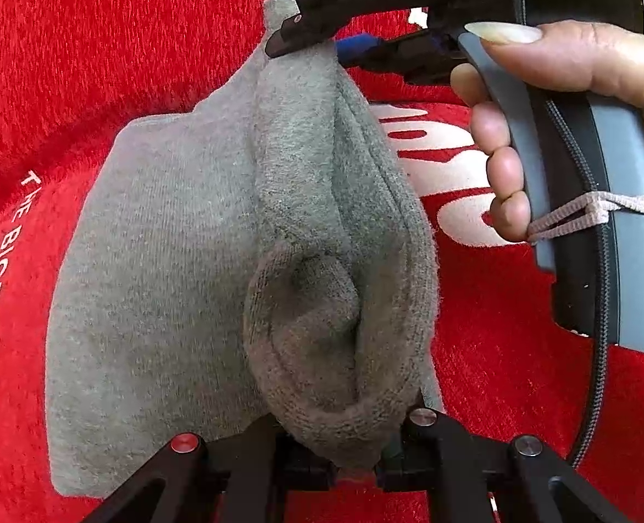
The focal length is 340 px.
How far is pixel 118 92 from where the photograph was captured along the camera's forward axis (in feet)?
0.85

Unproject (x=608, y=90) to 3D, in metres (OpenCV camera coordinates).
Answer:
(0.072, -0.045, 0.055)

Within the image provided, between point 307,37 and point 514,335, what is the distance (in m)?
0.20

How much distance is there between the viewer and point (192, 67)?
10.41 inches

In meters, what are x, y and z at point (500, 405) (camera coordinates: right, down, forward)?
(0.094, 0.077, 0.151)

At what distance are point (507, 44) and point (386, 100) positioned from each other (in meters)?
0.33

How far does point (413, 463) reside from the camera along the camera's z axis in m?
0.07

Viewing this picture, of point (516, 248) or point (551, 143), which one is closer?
point (551, 143)

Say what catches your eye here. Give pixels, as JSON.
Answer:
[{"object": "red blanket", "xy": [81, 53]}, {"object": "plain grey garment", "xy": [163, 273]}]

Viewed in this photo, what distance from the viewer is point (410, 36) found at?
0.468 feet

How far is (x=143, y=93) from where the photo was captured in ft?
0.88

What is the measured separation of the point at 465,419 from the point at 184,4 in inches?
15.03

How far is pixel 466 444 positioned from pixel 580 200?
0.218 ft

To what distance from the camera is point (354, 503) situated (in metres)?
0.13

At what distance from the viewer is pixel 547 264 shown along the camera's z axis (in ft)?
0.26

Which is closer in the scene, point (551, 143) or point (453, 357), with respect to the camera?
point (551, 143)

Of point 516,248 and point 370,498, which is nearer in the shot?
point 370,498

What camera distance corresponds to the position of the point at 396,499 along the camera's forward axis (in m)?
0.13
